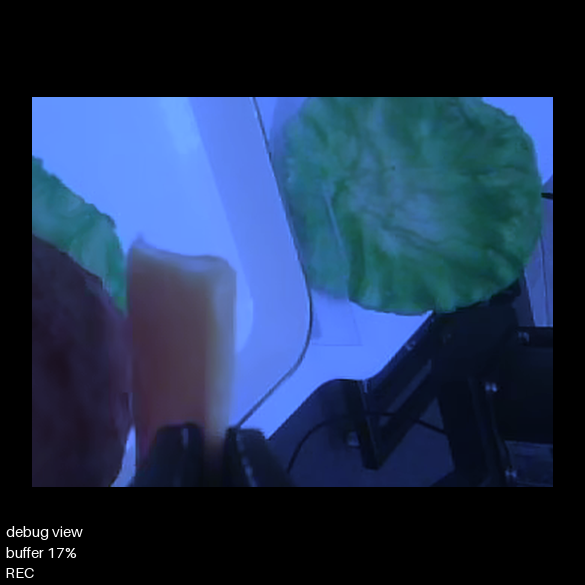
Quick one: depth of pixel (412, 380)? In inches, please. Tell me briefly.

Around 67.5 in.

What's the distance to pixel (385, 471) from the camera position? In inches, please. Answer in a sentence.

It's roughly 65.4 in from the lens.

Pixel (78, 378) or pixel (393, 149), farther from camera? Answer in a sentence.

Pixel (393, 149) sits farther back.

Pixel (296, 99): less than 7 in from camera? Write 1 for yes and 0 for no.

0

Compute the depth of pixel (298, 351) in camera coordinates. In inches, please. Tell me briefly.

Somewhere near 12.4 in.

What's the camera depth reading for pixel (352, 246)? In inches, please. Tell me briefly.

Estimated at 14.0 in.

